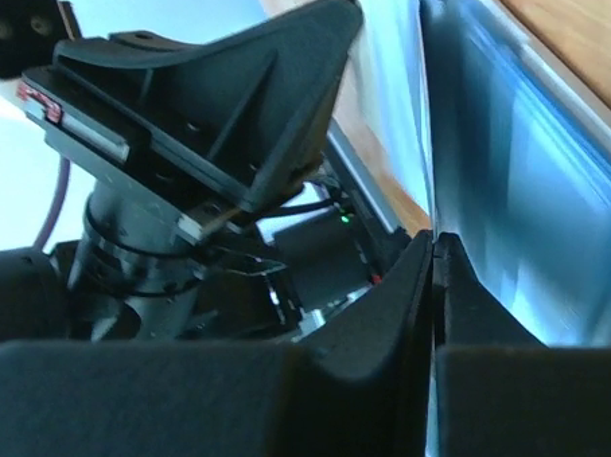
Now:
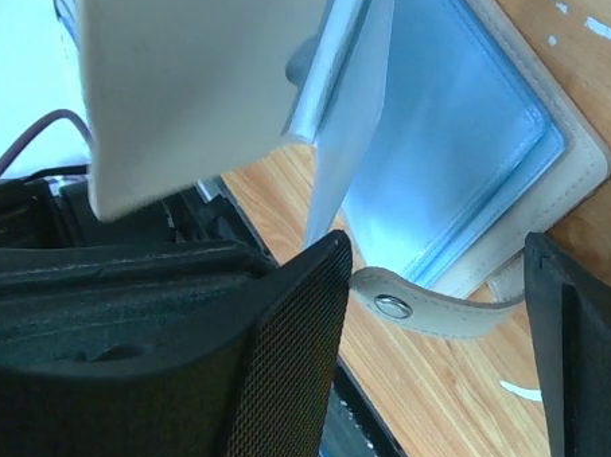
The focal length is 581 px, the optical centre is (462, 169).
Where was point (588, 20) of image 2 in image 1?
out of view
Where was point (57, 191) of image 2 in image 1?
[269, 237]
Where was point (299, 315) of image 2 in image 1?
on the gripper
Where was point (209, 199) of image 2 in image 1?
[391, 232]
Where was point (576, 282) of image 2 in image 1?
on the gripper
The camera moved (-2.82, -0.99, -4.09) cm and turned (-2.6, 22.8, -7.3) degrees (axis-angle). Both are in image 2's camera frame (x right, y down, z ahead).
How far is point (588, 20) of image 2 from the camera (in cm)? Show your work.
Match in image 1: out of view, so can't triangulate
Estimated depth ~ 12.0 cm
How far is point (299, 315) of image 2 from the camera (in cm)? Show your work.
Match in image 1: it moves with the camera, so can't triangulate
Estimated depth ~ 10.1 cm
